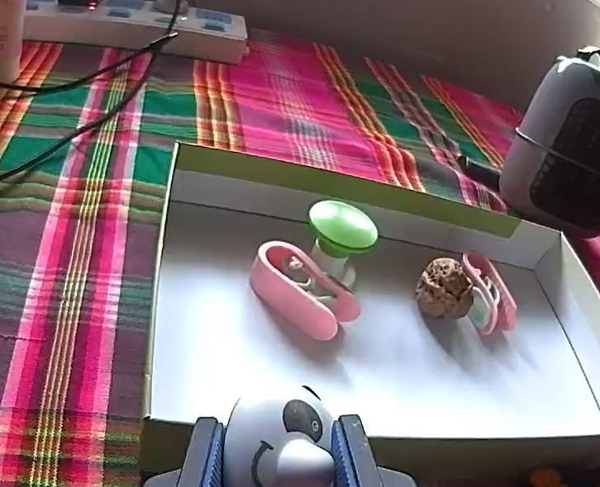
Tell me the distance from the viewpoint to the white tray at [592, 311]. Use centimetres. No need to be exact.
26 centimetres

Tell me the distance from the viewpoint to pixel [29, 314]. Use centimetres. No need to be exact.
18 centimetres

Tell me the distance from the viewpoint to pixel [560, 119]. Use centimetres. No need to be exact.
32 centimetres

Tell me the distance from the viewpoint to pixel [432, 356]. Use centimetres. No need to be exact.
23 centimetres

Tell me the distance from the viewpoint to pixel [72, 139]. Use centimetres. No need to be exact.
27 centimetres

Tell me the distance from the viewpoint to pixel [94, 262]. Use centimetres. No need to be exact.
21 centimetres

